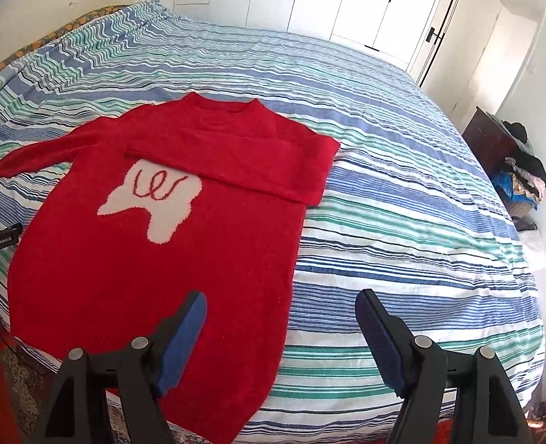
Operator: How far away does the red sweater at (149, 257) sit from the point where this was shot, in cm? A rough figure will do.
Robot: 22
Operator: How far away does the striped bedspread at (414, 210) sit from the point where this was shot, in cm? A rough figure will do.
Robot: 34
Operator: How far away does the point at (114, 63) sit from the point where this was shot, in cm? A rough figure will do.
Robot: 60
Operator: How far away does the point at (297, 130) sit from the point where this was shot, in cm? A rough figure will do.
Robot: 41
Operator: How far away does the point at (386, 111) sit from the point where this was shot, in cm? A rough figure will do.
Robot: 58
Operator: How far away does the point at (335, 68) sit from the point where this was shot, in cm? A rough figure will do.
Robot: 77
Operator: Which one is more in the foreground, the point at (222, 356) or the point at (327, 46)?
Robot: point at (222, 356)
